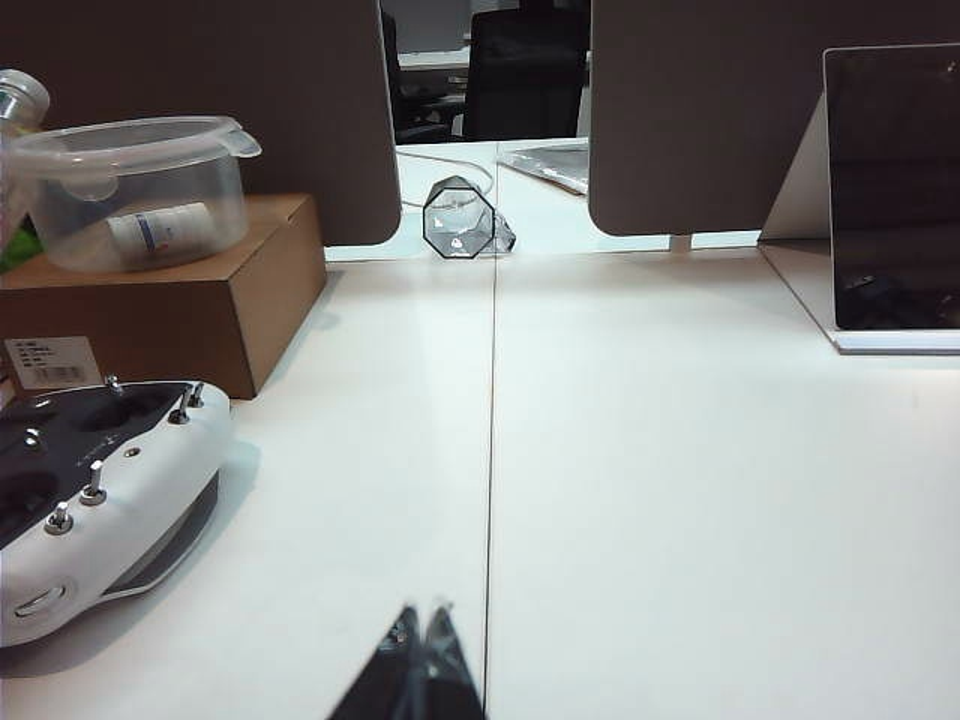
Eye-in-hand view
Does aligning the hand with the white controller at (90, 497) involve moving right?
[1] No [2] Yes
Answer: 1
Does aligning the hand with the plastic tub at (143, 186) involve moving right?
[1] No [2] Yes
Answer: 1
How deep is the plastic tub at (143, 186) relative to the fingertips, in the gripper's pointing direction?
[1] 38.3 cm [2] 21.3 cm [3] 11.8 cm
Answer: 1
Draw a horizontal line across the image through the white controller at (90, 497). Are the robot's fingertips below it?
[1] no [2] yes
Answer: 2
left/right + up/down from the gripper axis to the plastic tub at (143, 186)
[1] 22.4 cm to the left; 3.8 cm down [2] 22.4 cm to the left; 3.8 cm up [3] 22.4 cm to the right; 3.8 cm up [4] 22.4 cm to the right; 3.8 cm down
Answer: 1
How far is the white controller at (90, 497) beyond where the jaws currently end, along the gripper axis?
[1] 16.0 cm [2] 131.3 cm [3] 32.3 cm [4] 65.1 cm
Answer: 1
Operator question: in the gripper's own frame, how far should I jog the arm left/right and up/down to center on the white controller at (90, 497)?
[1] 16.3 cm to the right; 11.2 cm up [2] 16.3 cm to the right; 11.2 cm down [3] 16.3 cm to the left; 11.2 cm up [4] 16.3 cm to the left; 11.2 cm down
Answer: 4
